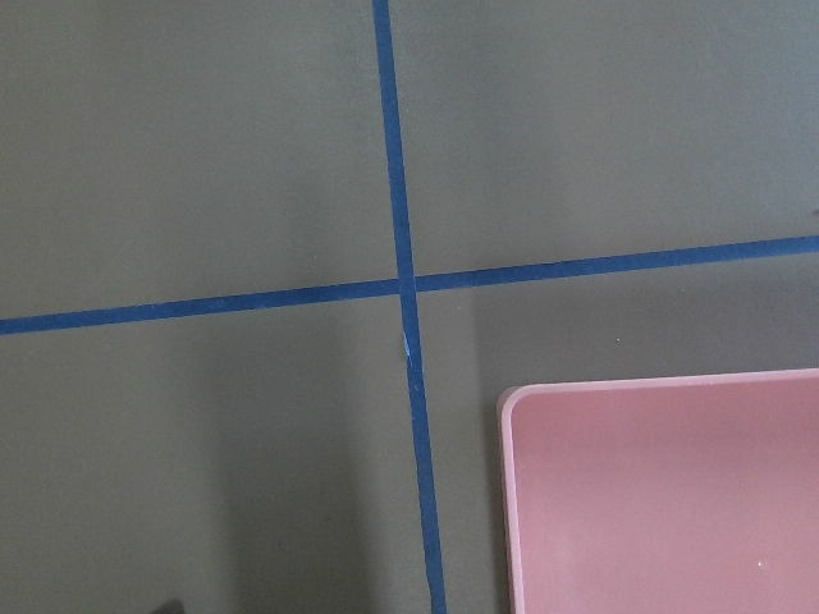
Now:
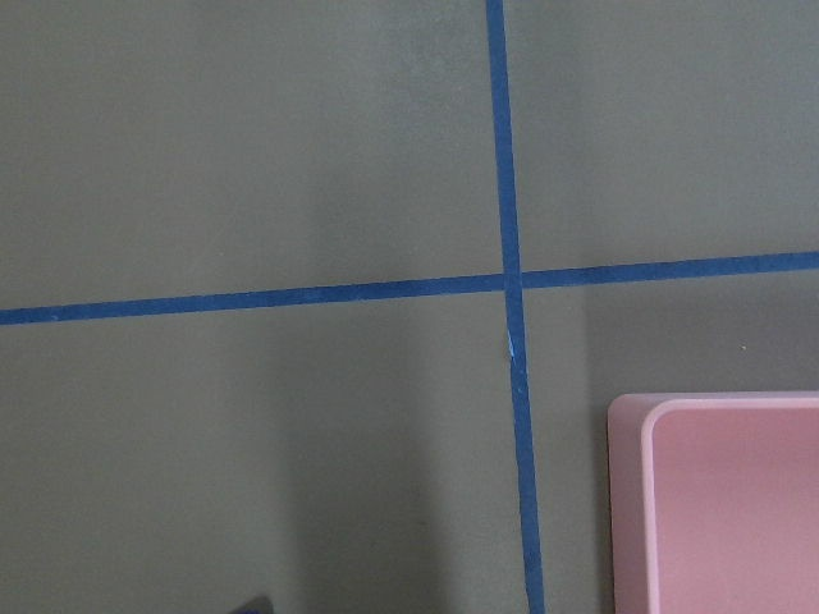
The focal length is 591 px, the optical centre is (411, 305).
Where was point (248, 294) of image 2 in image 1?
[154, 305]
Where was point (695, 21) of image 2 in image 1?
[566, 42]
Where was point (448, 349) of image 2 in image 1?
[348, 352]
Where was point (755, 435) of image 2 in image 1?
[631, 421]
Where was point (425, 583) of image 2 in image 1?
[332, 578]
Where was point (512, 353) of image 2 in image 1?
[408, 353]
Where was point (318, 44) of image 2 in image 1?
[217, 65]
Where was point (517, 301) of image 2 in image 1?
[412, 304]
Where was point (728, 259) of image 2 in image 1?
[602, 259]
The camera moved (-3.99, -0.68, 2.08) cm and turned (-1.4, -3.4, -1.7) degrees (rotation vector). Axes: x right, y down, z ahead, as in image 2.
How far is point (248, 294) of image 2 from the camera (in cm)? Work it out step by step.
In image 1: (154, 305)
Lens distortion: small
With the camera's turn undone = (154, 305) rotated by (1.4, 3.4, 1.7) degrees = (195, 284)
Disparity in x = 195 - 248 = -53 px
Pixels from centre = 195 - 411 = -216 px
Depth = (focal length · move right - pixels from centre · move ahead) / disparity = (591 · (-3.99) - (-216) · 2.08) / (-53) = (-2358.09 - (-449.28)) / (-53) = -1908.81 / (-53) = 36.0 cm
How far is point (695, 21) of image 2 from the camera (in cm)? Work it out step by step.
In image 1: (566, 42)
Lens distortion: small
With the camera's turn undone = (566, 42) rotated by (1.4, 3.4, 1.7) degrees = (614, 25)
Disparity in x = 614 - 695 = -81 px
Pixels from centre = 614 - 411 = 203 px
Depth = (focal length · move right - pixels from centre · move ahead) / disparity = (591 · (-3.99) - 203 · 2.08) / (-81) = (-2358.09 - 422.24) / (-81) = -2780.33 / (-81) = 34.3 cm
